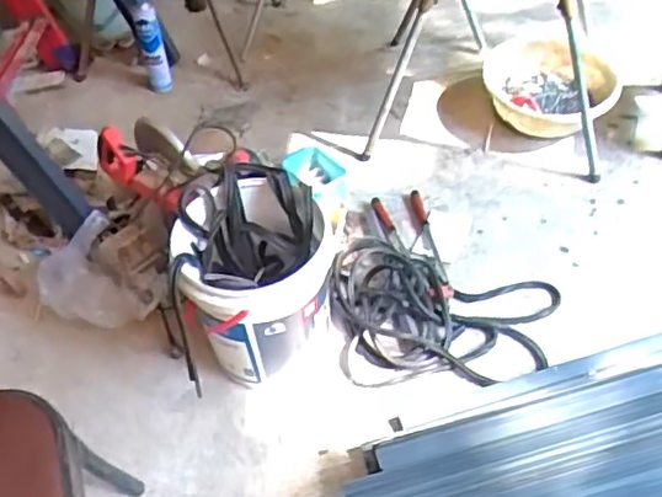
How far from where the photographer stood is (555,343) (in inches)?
62.90

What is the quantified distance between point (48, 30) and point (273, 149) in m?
0.84

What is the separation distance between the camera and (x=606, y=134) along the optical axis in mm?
2119

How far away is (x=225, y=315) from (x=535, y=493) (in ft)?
2.20

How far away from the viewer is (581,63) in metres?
2.08

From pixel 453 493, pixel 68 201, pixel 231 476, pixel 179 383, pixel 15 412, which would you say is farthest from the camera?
pixel 68 201

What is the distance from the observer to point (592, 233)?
1843mm

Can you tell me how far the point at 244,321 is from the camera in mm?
1325

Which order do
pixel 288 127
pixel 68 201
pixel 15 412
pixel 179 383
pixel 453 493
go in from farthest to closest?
pixel 288 127, pixel 68 201, pixel 179 383, pixel 453 493, pixel 15 412

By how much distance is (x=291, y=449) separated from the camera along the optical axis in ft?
4.81

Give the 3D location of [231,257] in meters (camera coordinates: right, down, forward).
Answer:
(-0.212, 0.020, 1.500)

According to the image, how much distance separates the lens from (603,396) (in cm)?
137.3

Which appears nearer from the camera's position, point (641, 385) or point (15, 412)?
point (15, 412)

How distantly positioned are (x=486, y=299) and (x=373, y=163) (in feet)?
1.80

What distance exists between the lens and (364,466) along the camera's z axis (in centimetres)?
141.9

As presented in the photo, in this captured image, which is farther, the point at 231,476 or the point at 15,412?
the point at 231,476

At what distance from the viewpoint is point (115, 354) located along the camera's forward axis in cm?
166.7

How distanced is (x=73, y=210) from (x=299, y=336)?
29.42 inches

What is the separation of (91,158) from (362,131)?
0.79m

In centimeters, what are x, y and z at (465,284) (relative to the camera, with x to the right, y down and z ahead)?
(33.3, 9.0, 173.0)

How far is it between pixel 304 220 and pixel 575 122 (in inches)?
40.62

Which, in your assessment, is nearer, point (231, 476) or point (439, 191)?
point (231, 476)

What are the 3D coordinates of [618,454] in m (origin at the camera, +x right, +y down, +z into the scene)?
(0.545, 0.391, 1.328)
